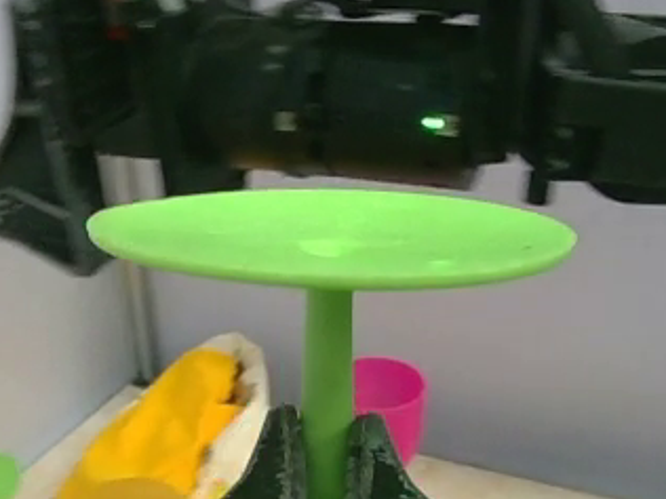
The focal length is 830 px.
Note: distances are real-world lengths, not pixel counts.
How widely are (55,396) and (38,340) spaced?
2.93 inches

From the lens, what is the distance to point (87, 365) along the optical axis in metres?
0.944

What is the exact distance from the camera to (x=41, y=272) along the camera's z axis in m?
0.859

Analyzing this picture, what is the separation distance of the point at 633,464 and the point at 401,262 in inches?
31.02

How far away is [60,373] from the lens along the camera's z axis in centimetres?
90.2

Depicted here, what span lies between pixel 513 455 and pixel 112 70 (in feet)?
2.265

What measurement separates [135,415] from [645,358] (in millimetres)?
501

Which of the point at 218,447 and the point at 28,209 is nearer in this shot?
the point at 28,209

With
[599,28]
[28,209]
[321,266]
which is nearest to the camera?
[321,266]

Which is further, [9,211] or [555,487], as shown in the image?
[555,487]

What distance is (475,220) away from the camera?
0.146 meters

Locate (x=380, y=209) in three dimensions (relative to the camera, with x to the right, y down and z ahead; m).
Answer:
(0.009, -0.007, 0.156)

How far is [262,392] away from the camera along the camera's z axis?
0.834 meters

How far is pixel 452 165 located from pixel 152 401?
0.624 meters

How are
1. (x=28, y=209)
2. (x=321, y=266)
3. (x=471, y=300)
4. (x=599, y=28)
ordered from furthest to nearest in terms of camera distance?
(x=471, y=300), (x=28, y=209), (x=599, y=28), (x=321, y=266)

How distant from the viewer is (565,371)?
810 mm

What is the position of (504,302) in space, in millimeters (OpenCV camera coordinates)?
(169, 53, 812)

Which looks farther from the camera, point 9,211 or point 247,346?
point 247,346

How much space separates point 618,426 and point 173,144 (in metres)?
0.644

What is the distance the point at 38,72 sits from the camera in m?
0.270

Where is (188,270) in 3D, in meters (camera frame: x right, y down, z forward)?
(-0.019, 0.003, 0.106)

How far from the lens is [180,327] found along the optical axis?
0.995 meters

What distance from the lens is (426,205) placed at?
16.0 centimetres
